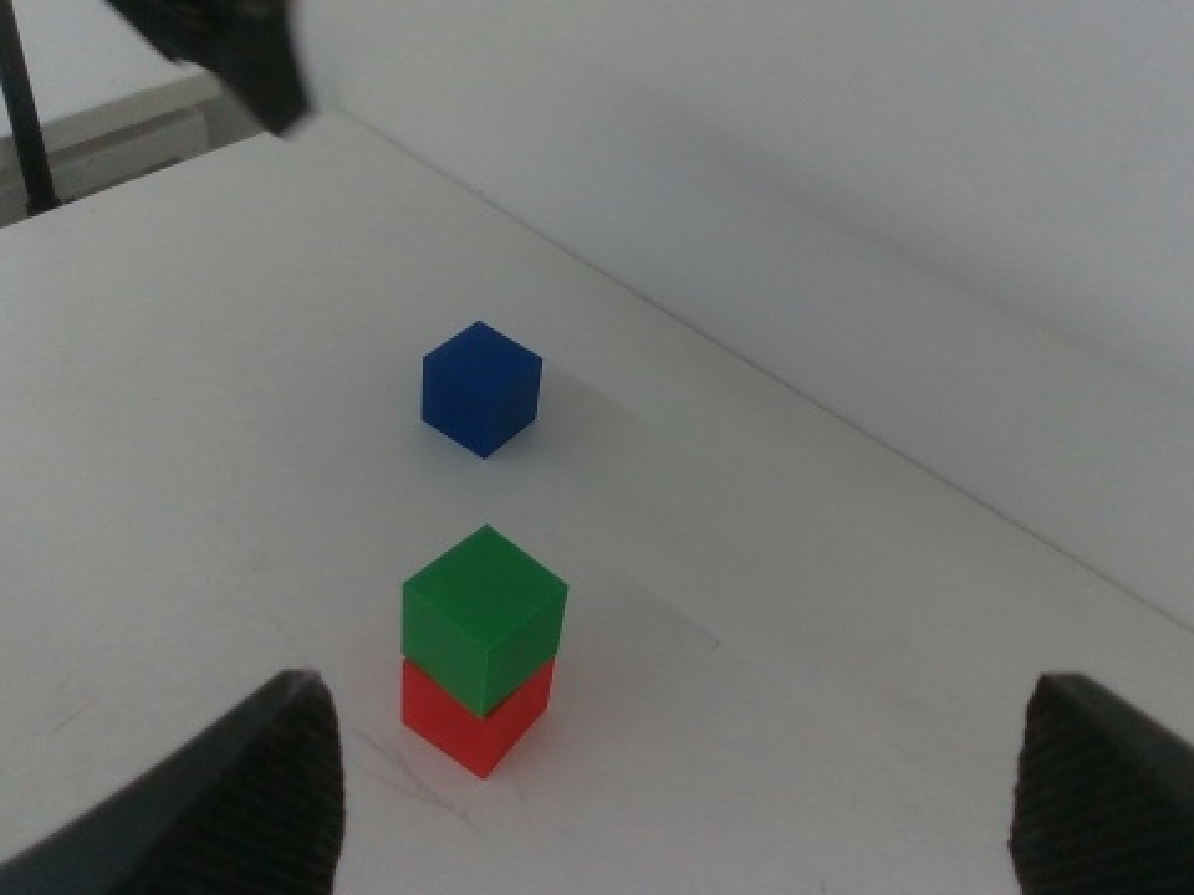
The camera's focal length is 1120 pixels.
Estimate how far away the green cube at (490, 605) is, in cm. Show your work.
Real span ≈ 6.6 cm
Edges: (431, 675), (531, 558)
Span in the image = √((531 − 431)² + (675 − 558)²) = 154 px
Depth = focal length × real span / span in the image = 1120 × 6.6 / 154 = 48.0 cm
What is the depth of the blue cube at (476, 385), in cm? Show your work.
Real span ≈ 7.4 cm
Edges: (429, 354), (532, 421)
Span in the image = √((532 − 429)² + (421 − 354)²) = 123 px
Depth = focal length × real span / span in the image = 1120 × 7.4 / 123 = 67.4 cm
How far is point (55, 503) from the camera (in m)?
0.598
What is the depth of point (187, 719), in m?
0.523
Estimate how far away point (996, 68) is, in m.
0.563
